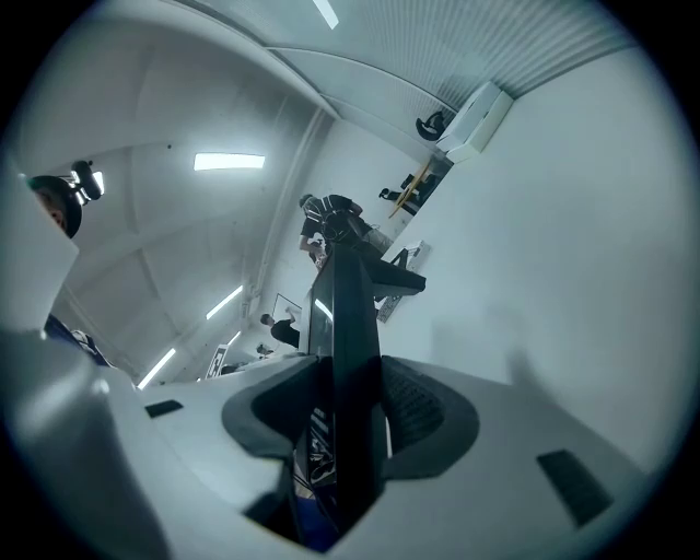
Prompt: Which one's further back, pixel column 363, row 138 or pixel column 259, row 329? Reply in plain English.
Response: The farther one is pixel column 259, row 329.

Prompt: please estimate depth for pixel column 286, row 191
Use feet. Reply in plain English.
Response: Its depth is about 10ft.

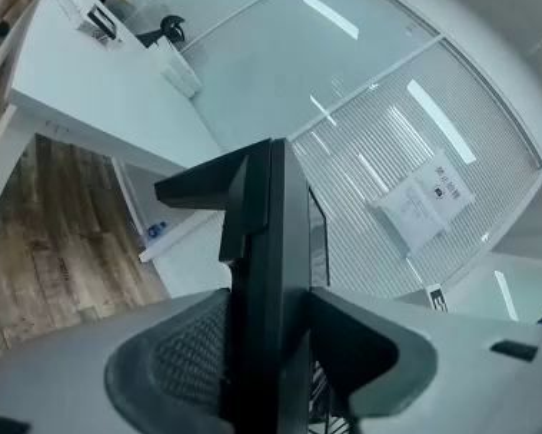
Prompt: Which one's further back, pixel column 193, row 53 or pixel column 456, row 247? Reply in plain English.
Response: The farther one is pixel column 193, row 53.

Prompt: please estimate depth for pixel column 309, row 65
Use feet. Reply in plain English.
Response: Its depth is about 4ft.

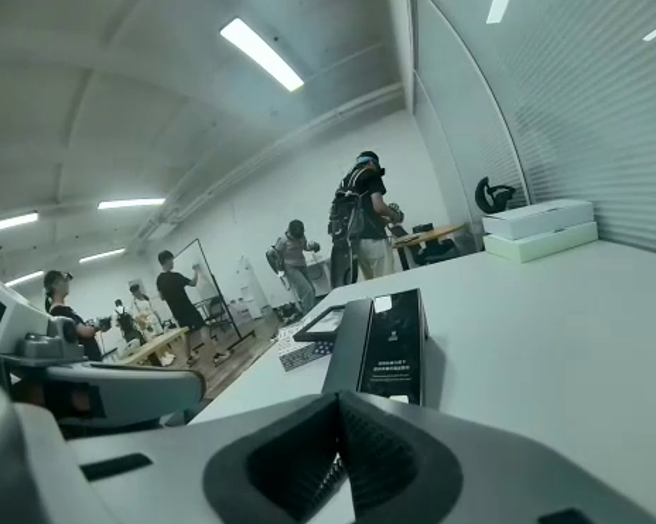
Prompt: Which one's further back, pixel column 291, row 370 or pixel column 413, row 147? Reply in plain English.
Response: The farther one is pixel column 413, row 147.

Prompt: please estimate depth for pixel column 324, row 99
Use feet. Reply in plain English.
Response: Its depth is about 9ft.

